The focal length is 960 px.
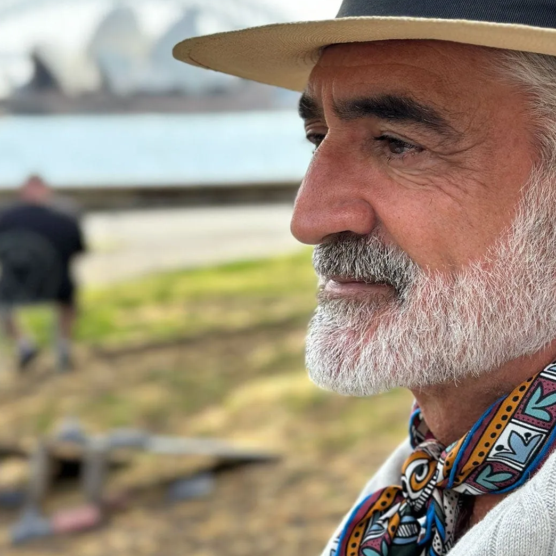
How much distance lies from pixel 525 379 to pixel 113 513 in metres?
5.13

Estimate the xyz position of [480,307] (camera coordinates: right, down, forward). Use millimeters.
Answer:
(306, 44, 1452)

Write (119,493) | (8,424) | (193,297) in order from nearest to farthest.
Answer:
1. (119,493)
2. (8,424)
3. (193,297)

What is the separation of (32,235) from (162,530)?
4372mm

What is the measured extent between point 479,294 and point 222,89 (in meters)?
35.4

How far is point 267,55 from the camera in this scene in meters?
1.77

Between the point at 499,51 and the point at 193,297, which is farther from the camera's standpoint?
the point at 193,297

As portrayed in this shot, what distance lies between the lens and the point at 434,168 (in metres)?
1.46

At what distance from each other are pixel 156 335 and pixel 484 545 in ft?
30.7

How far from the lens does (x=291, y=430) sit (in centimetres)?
703

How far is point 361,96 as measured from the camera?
4.92ft

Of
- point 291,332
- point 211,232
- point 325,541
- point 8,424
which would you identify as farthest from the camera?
point 211,232

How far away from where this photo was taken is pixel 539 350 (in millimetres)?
1468

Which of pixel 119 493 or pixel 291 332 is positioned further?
pixel 291 332

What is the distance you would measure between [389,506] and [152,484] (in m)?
5.25

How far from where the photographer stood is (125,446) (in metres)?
6.56

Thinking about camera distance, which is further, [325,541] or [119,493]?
[119,493]

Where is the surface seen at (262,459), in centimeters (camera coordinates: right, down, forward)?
(-11, 122, 652)

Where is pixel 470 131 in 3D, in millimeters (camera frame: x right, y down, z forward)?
(293, -223, 1451)

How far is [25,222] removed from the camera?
9.40 meters

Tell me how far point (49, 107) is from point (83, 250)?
27.5 m

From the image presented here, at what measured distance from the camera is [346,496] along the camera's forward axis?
5.71m

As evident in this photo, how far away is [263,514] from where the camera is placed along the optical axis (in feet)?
18.9
